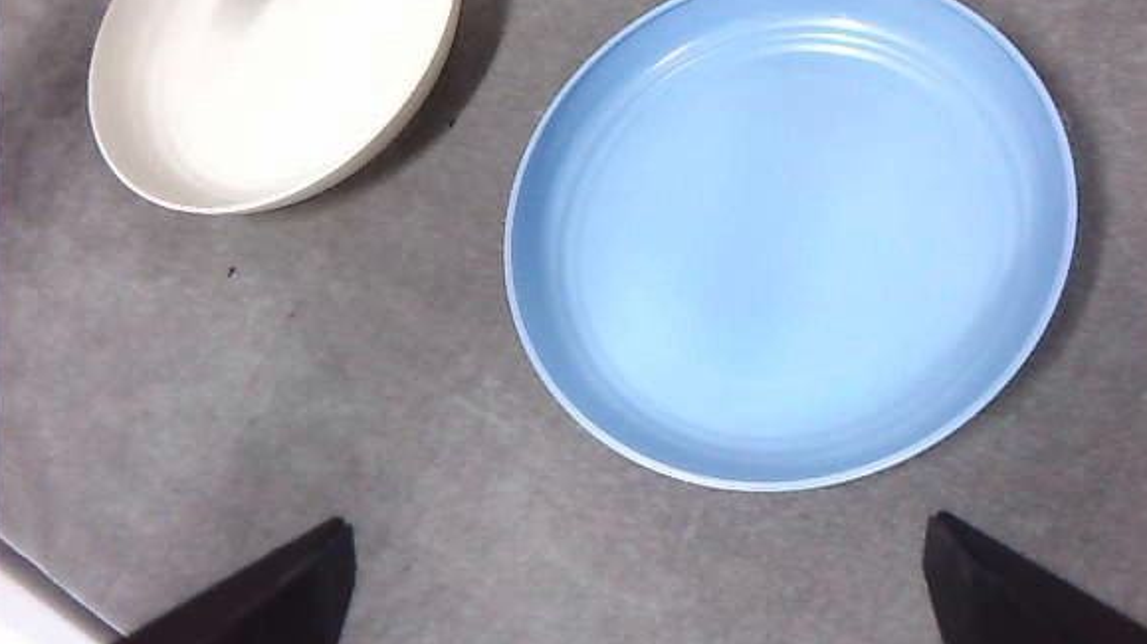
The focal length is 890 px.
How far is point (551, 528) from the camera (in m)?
0.329
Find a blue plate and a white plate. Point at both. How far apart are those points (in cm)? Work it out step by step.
Blue plate: pixel (789, 228), depth ≈ 33.4 cm
White plate: pixel (252, 76), depth ≈ 43.5 cm
Gap across the image ≈ 25.8 cm
Depth gap = 43.5 − 33.4 = 10.1 cm
Straight-line distance = √(gap across the image² + depth gap²) = √(25.8² + 10.1²) = 27.7 cm
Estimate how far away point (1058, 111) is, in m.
0.324
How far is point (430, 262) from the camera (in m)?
0.379
